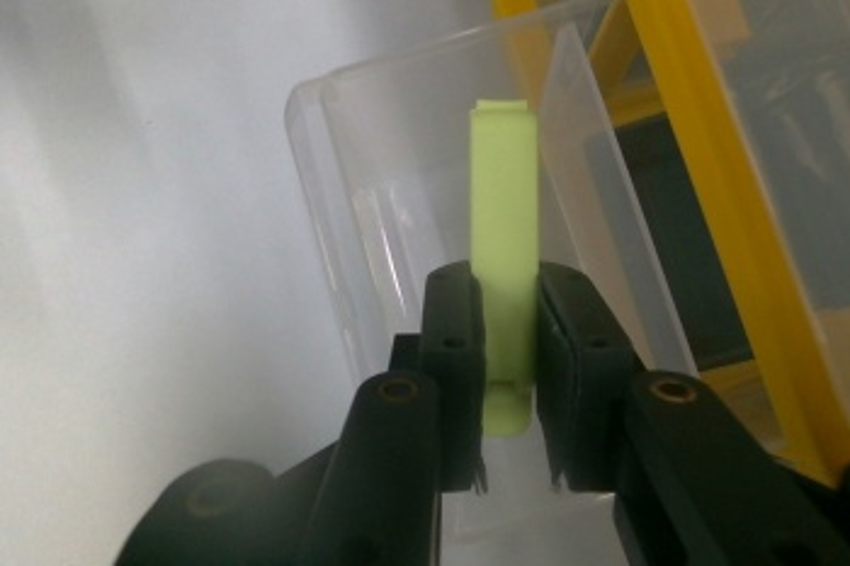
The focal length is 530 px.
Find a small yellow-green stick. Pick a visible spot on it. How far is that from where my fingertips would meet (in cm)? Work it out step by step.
Where the fingertips would meet: pixel (497, 314), depth ≈ 11.2 cm
Small yellow-green stick: pixel (503, 127), depth ≈ 8.5 cm
Forward = object depth - fingertip depth = 8.5 - 11.2 = -2.7 cm
Right of the fingertips ≈ -0.1 cm
Down from the fingertips ≈ -3.2 cm
Distance = √(forward² + right² + down²) = √((-2.7)² + (-0.1)² + (-3.2)²) = 4.2 cm
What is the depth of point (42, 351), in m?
0.23
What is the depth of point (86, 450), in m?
0.23
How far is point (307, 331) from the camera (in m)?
0.23
